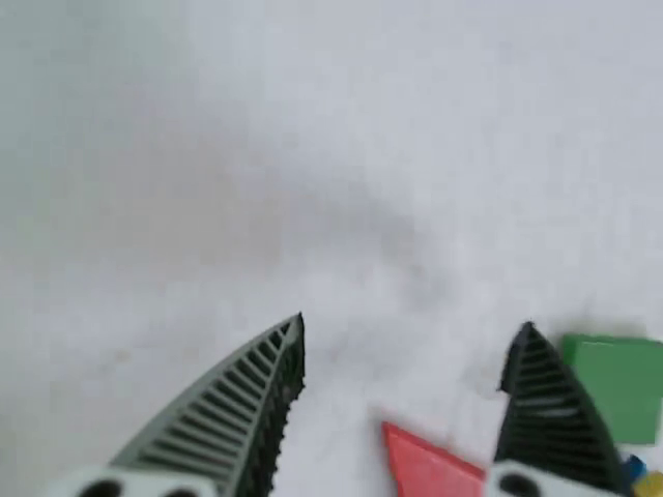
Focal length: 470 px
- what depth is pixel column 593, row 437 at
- That's 85mm.
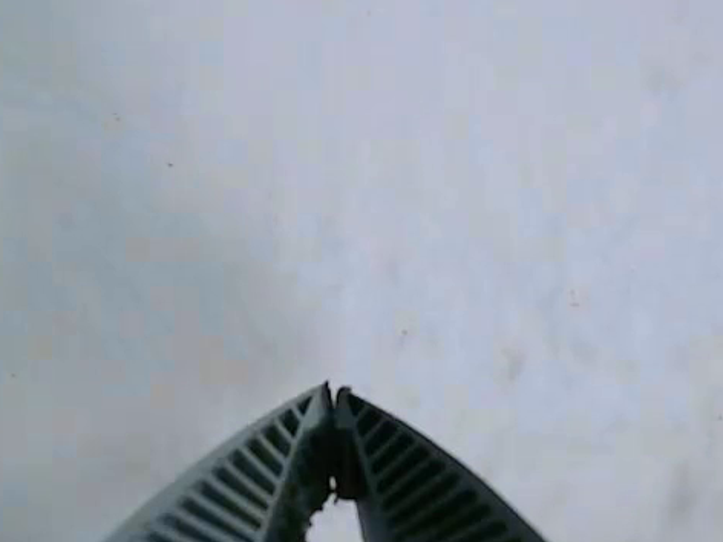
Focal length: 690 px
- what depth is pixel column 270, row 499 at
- That's 96mm.
